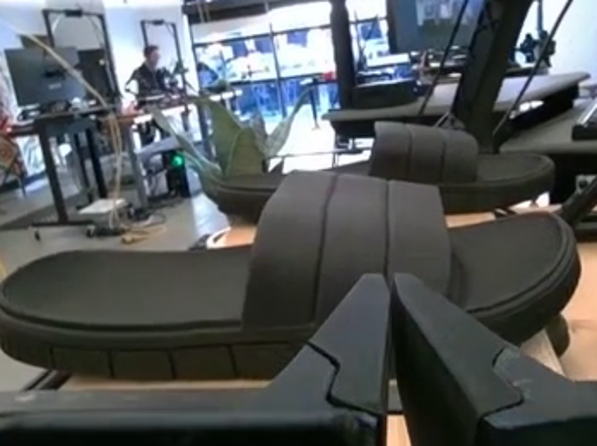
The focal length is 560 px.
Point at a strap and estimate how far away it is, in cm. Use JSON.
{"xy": [349, 226], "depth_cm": 21.4}
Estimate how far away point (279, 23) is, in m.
4.968
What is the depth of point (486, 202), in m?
0.388
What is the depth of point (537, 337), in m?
0.210
